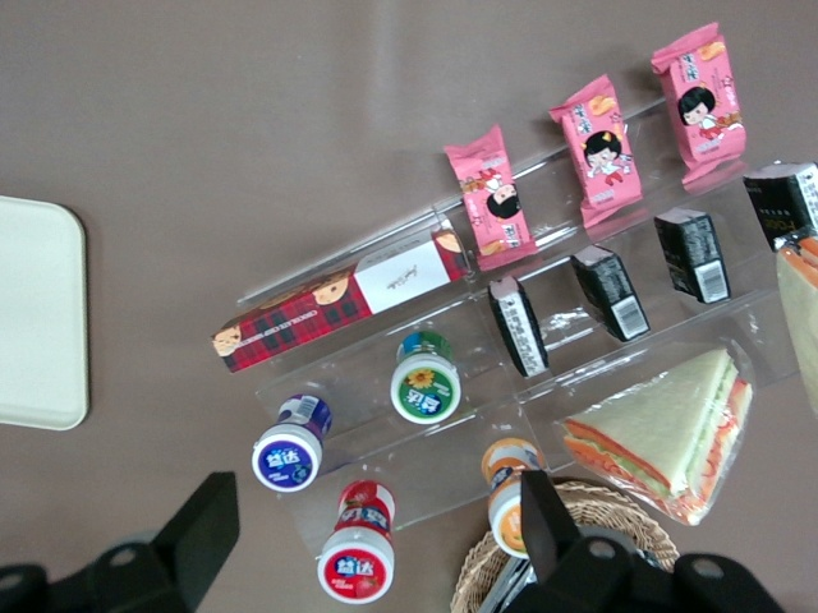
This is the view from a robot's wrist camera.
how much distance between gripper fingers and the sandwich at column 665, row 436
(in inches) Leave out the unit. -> 10.1
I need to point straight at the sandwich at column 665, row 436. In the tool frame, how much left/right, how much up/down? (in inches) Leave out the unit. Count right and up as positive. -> [7.1, -2.3]
